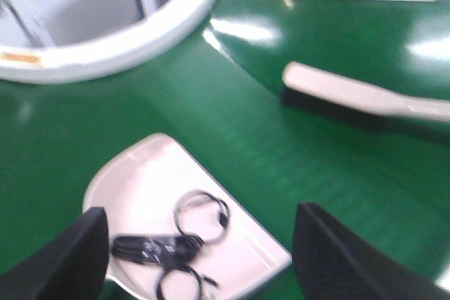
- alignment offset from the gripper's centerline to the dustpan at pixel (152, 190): Left by 5.7cm, down by 16.8cm
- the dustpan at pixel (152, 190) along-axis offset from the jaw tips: 31.5cm
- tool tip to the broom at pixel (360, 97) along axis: 34.9cm
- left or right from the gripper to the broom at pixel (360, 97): Right
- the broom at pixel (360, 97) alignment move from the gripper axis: Right by 20.8cm, down by 5.5cm
